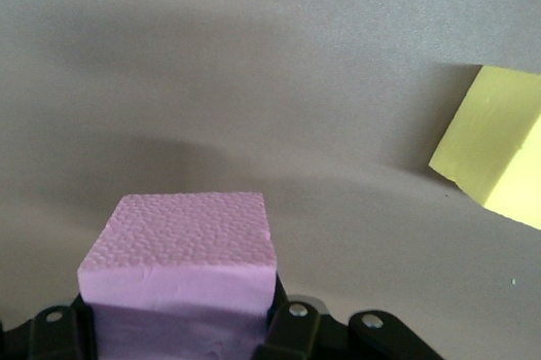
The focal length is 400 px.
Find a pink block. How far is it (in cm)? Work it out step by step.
Position in the image: (176, 274)
Edges: (79, 284), (275, 280)
Size in pixels = √((275 − 79)² + (284 − 280)²) = 196 px
Real size ≈ 5.6 cm
Distance = focal length × real size / size in pixels = 400 × 5.6 / 196 = 11.4 cm
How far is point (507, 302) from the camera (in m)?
0.247
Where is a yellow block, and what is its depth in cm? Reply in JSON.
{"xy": [490, 147], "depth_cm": 18.5}
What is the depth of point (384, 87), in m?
0.224
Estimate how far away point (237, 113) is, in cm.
23.8
